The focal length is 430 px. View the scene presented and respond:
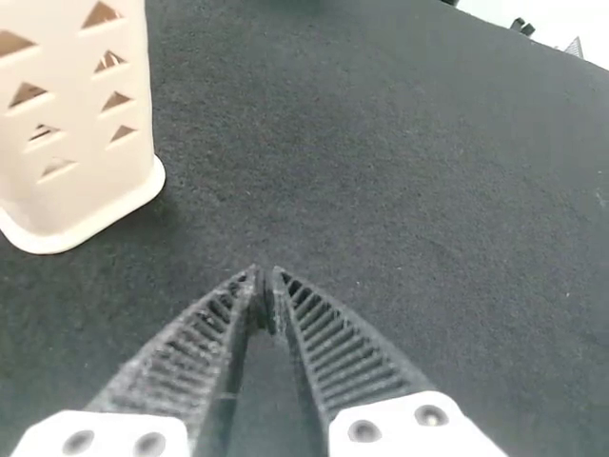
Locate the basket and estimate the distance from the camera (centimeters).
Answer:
[77, 125], 15.3 centimeters

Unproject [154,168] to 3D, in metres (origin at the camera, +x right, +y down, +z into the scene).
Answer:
(-0.071, -0.026, 0.211)

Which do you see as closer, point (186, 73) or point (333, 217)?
point (333, 217)

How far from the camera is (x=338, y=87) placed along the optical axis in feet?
0.94

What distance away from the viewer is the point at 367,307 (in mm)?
202

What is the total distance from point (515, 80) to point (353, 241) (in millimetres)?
219

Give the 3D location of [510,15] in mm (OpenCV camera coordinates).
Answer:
(739, -722, 1517)

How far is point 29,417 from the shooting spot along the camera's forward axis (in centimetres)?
15.0

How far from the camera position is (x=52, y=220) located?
0.17 metres

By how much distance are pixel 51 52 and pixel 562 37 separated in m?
1.58

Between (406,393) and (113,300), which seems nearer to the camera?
(406,393)

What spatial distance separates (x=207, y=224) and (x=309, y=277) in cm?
5.5

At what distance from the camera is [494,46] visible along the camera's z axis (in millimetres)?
362

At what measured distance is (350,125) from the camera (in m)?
0.27

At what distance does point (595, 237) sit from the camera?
0.26 m

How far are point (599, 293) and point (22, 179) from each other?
0.28 metres

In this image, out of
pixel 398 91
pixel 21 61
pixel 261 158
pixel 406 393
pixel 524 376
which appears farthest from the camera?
pixel 398 91

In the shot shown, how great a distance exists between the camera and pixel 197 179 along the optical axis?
0.728 feet
